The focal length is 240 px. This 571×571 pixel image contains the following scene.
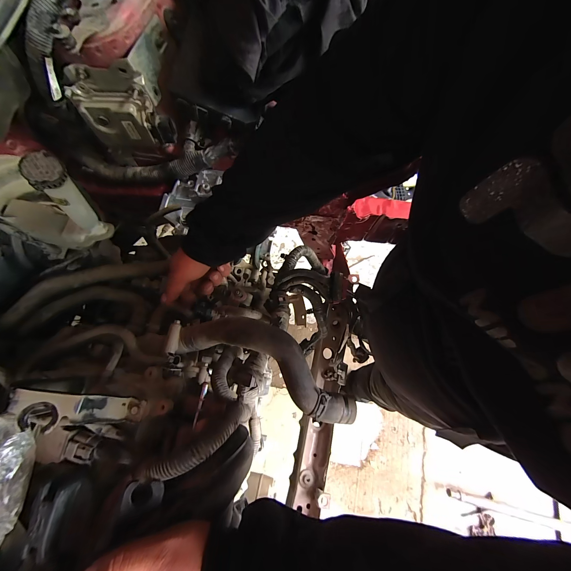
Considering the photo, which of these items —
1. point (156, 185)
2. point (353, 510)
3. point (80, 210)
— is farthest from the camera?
point (353, 510)

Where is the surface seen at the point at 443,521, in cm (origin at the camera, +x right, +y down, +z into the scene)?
(72.2, 107.9, 111.6)

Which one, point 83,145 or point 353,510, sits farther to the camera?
point 353,510

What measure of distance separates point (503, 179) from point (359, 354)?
0.707 metres

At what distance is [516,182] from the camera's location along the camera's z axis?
6.17 inches

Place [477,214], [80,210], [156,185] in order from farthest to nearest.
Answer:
[156,185] > [80,210] > [477,214]

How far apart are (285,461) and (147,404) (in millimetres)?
1100

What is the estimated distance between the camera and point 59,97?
0.401m

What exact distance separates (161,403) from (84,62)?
0.529 meters

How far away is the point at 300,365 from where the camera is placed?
34.9cm

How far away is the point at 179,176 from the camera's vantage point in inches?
22.08

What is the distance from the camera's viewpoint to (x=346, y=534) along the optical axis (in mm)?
231

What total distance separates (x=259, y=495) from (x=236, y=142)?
80.1cm

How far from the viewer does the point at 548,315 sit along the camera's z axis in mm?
148

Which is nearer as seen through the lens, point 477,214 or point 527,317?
point 527,317

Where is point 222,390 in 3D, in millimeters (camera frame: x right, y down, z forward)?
(-95, 160, 371)

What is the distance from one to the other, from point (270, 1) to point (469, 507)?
5.992 feet

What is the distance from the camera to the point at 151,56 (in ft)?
1.351

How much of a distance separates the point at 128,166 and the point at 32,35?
238 mm

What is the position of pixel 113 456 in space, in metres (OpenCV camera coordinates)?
(-0.180, 0.179, 0.256)

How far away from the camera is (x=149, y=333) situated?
1.443 ft

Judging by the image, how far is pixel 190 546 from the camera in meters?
0.206

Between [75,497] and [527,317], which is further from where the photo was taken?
[75,497]
